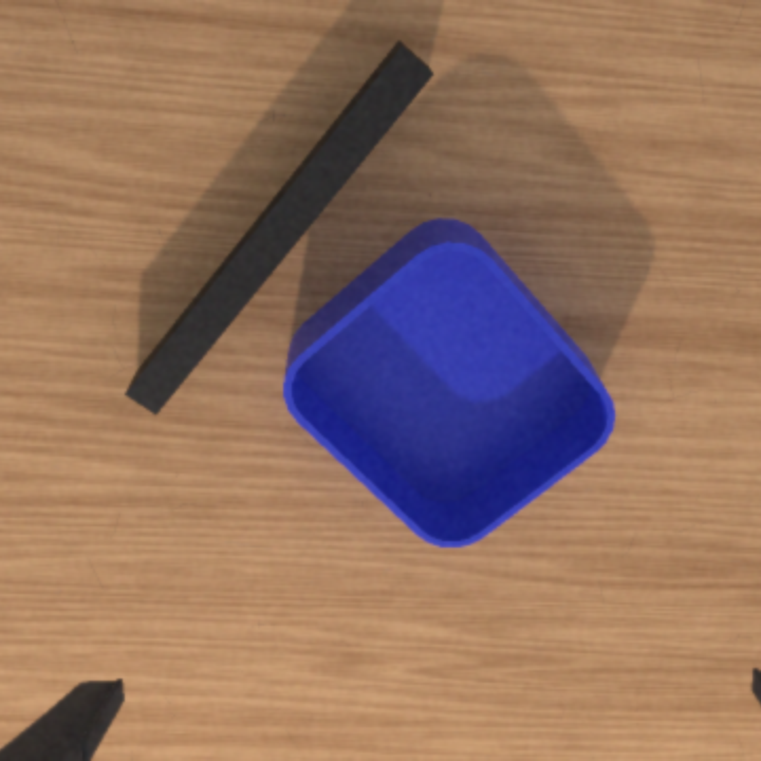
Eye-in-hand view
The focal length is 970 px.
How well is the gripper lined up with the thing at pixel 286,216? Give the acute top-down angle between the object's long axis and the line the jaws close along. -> approx. 48 degrees
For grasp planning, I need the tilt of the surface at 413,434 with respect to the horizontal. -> approx. 0 degrees
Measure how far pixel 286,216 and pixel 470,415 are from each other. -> approx. 3.9 in
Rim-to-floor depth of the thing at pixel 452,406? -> approx. 1.0 in
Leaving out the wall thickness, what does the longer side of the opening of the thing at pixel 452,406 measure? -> approx. 3.4 in
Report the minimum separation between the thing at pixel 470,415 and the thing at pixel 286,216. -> approx. 0.8 in
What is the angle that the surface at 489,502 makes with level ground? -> approx. 90 degrees
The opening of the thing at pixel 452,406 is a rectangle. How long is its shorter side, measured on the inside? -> approx. 3.0 in
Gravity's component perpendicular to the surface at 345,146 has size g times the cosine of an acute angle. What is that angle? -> approx. 0 degrees
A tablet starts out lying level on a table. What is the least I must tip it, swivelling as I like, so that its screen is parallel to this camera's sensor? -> approx. 24 degrees
